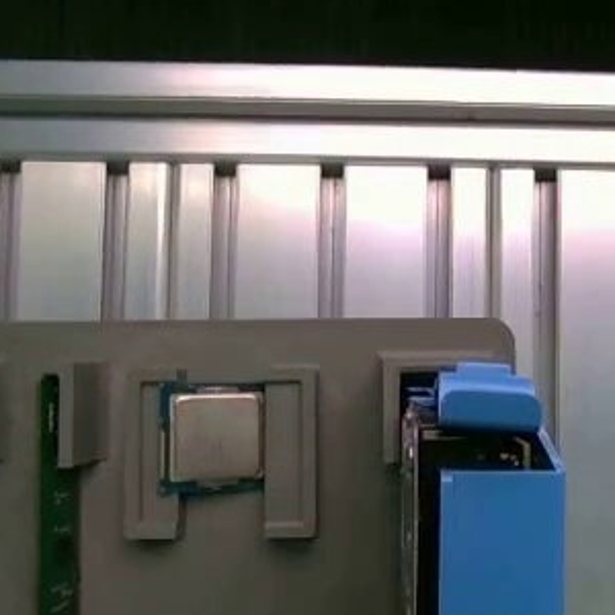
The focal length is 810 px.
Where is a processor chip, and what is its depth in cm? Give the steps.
Position in the image: (214, 435)
Endpoints: (215, 388), (215, 484)
Apparent span = 484 - 388 = 96 px
Actual span ≈ 3.3 cm
Distance from the camera = focal length · actual span / apparent span = 810 · 3.3 / 96 = 27.8 cm
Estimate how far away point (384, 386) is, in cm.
27.3
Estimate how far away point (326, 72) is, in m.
0.30
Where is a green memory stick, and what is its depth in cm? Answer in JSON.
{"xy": [52, 585], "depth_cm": 26.3}
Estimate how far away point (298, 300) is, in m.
0.29
